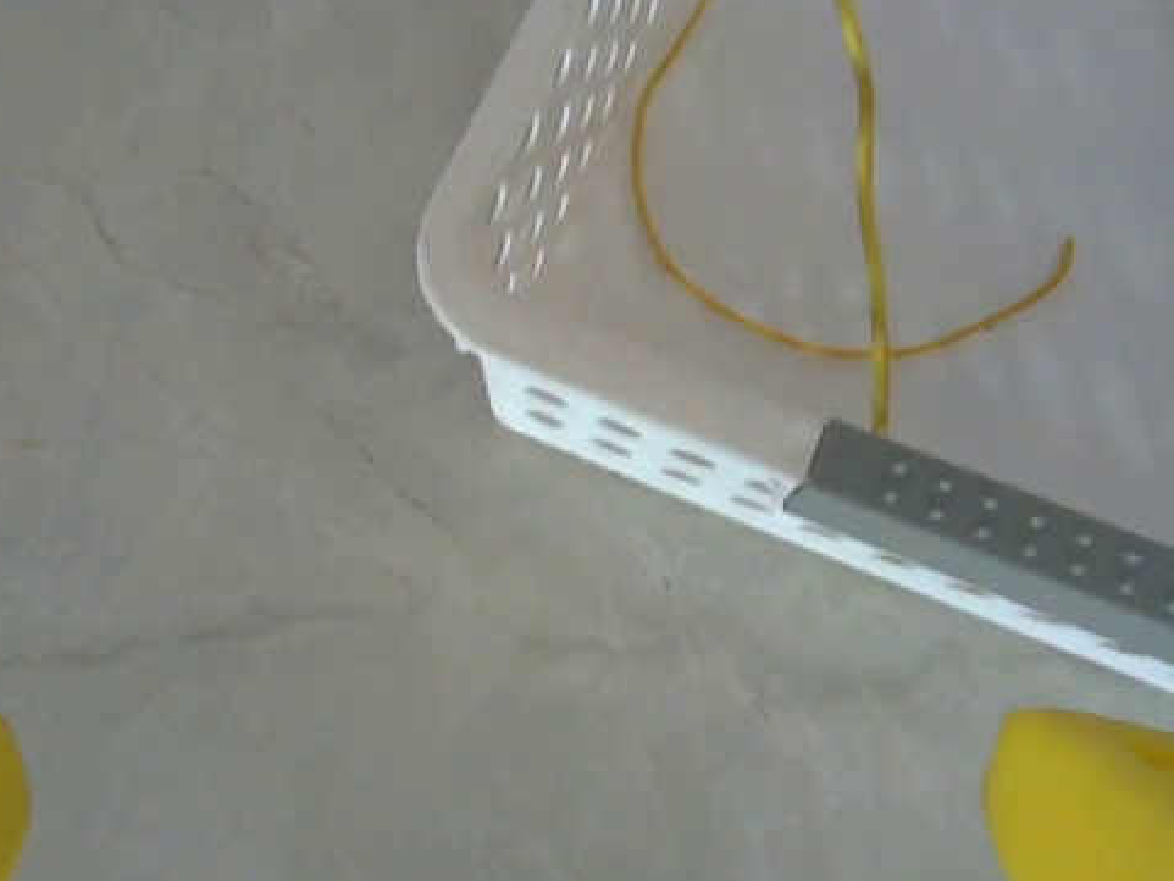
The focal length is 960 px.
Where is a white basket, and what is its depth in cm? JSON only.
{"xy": [464, 281], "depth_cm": 14.2}
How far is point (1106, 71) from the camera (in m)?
0.248
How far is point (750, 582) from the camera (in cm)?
20.8
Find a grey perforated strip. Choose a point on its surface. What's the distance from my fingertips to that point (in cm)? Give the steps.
Where the fingertips would meet: pixel (504, 766), depth ≈ 9.3 cm
Grey perforated strip: pixel (1048, 560), depth ≈ 12.7 cm
Forward = object depth - fingertip depth = 12.7 - 9.3 = 3.4 cm
Right of the fingertips ≈ 7.3 cm
Down from the fingertips ≈ -1.4 cm
Straight-line distance = sqrt(forward^2 + right^2 + down^2) = sqrt(3.4^2 + 7.3^2 + (-1.4)^2) = 8.2 cm
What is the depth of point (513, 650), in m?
0.204
